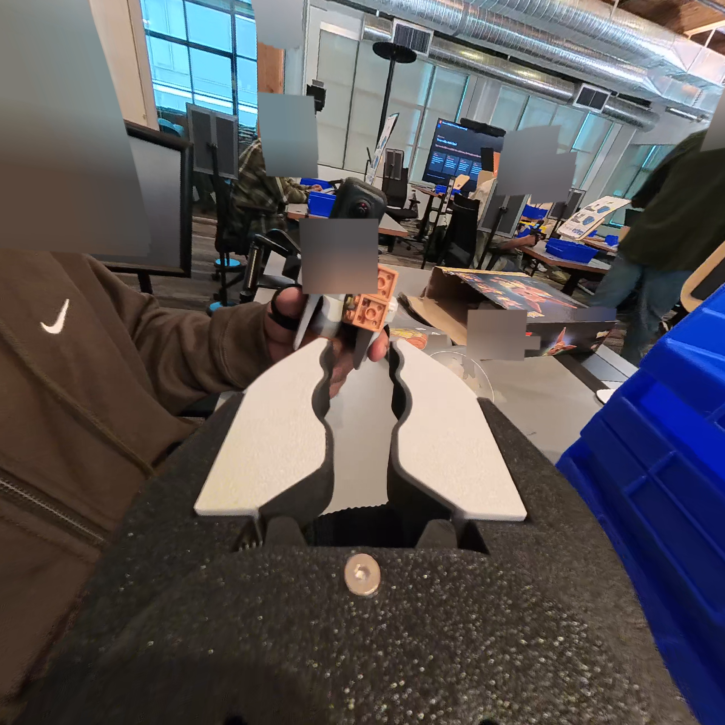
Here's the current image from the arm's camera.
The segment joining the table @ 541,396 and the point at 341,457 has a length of 33.5 centimeters.
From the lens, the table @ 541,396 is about 46.2 centimeters away.
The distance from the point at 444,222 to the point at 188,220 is 456.0 centimeters.
